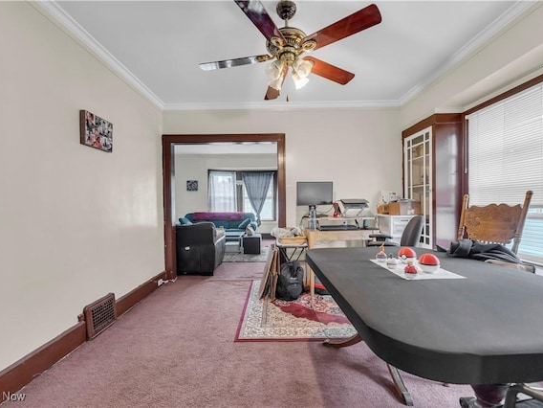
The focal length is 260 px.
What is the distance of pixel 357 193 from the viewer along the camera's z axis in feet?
12.7

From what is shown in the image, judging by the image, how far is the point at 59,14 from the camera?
201 centimetres

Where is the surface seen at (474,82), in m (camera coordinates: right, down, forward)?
(1.85, -1.10, 2.36)

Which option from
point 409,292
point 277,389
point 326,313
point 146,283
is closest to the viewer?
point 409,292

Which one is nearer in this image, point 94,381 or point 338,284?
point 338,284

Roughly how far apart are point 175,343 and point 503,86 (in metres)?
3.65

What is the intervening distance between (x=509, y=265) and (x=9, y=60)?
127 inches

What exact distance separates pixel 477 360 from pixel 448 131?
3.10 meters

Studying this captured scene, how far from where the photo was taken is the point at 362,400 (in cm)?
150

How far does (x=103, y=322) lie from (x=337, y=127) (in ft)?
11.8

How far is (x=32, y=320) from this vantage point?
1808 millimetres

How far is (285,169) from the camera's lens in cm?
387

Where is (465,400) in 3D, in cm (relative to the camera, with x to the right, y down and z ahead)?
(89, 90, 119)

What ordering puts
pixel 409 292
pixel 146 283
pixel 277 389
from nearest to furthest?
pixel 409 292
pixel 277 389
pixel 146 283

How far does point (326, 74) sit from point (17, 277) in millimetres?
2605

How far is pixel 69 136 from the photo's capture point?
215 centimetres

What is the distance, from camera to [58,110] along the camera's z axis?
205 centimetres

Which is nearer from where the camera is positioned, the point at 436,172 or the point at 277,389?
the point at 277,389

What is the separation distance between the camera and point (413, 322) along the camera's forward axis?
2.40ft

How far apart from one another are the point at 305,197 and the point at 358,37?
6.82 ft

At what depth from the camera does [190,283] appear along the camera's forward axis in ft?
12.5

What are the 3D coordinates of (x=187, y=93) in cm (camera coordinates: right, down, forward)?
(-109, -145, 350)

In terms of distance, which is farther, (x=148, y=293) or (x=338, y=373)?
(x=148, y=293)
